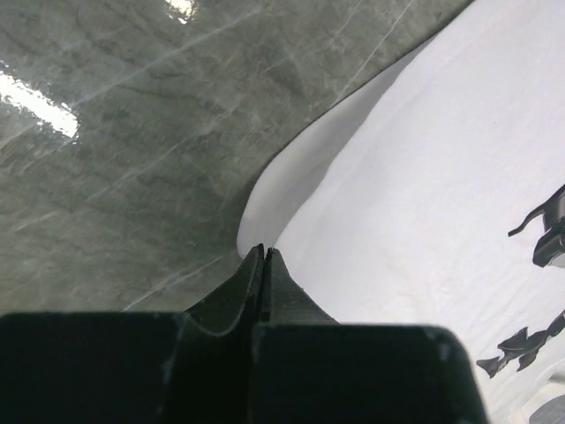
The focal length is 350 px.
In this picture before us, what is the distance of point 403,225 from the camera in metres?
0.249

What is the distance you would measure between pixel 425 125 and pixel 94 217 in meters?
0.194

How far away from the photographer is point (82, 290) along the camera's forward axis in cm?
18.3

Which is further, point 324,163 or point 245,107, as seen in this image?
point 324,163

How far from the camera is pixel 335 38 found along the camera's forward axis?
0.169 meters

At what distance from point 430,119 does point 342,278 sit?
12.2 centimetres

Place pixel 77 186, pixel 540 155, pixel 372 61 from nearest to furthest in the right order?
1. pixel 77 186
2. pixel 372 61
3. pixel 540 155

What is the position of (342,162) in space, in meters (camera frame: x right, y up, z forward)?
(0.036, 0.030, 0.205)

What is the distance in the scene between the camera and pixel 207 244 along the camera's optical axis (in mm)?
198

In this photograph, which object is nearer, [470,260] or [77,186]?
[77,186]

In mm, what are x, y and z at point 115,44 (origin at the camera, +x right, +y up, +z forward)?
(-67, 69, 138)

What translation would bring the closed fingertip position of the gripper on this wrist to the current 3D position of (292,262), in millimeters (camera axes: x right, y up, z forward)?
(13, -14, 77)

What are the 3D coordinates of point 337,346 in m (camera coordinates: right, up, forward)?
(0.005, -0.012, 0.032)

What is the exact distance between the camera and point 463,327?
353 mm

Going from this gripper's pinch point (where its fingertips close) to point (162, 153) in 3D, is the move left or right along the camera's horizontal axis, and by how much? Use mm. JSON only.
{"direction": "left", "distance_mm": 51}

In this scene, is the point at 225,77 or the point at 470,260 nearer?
the point at 225,77

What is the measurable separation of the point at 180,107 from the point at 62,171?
6.0 cm

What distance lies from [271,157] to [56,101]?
0.328ft

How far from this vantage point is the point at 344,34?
170mm

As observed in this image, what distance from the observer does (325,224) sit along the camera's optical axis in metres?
0.221

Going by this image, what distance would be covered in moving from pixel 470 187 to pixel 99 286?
0.256 meters

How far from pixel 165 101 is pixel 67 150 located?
1.88 inches

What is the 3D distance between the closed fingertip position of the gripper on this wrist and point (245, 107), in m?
0.074

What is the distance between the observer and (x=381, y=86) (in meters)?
0.191

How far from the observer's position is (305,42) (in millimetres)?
165

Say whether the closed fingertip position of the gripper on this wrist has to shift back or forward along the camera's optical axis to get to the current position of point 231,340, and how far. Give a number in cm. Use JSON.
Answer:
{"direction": "back", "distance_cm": 10.3}

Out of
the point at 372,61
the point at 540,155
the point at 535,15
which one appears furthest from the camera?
the point at 540,155
